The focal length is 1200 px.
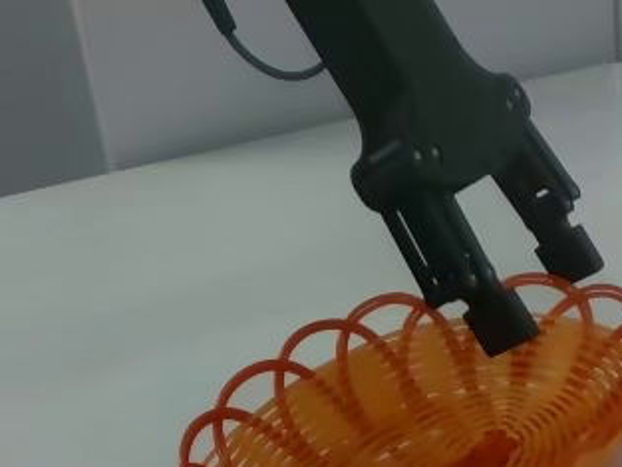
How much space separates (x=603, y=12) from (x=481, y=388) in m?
0.560

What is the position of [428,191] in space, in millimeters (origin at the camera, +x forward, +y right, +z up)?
(342, 33, 12)

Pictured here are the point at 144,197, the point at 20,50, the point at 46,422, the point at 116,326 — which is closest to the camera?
the point at 46,422

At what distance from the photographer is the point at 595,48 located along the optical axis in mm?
908

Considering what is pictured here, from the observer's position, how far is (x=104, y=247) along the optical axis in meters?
0.669

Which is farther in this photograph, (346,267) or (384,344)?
(346,267)

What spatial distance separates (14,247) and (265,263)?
0.172 metres

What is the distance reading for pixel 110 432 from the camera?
0.450 m

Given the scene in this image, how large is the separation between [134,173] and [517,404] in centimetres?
46.7

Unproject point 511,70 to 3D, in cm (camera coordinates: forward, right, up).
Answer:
(89.4, 14.7, 11.9)

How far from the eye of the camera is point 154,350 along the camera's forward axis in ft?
1.703

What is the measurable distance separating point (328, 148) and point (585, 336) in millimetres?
421

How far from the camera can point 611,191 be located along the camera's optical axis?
63.1 centimetres

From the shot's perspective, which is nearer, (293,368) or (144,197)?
(293,368)

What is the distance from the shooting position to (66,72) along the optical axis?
0.924m

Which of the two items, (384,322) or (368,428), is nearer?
(368,428)

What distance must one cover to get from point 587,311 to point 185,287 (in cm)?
24.3

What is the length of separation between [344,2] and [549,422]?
0.489ft

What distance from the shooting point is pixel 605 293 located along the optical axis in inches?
15.74

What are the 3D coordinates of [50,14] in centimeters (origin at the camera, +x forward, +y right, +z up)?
(90.8, -19.4, 16.2)

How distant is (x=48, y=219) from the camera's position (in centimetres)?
73.8

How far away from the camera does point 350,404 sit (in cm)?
39.7

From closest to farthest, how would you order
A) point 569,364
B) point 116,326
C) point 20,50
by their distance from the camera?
point 569,364 → point 116,326 → point 20,50
